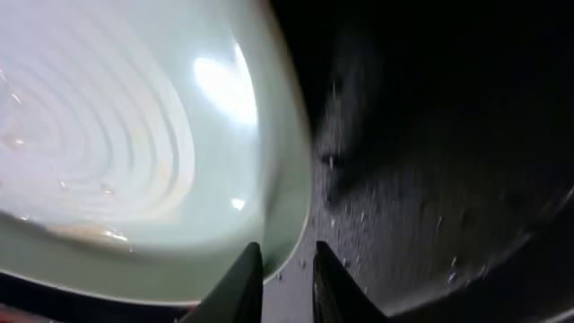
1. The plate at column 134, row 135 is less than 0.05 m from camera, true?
No
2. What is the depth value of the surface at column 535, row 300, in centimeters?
11.3 cm
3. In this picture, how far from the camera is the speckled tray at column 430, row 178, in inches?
3.3 in
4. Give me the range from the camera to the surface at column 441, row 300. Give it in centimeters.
13.3 cm
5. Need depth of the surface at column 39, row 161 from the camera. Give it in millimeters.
110 mm
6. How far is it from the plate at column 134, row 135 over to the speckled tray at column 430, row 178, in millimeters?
93 mm
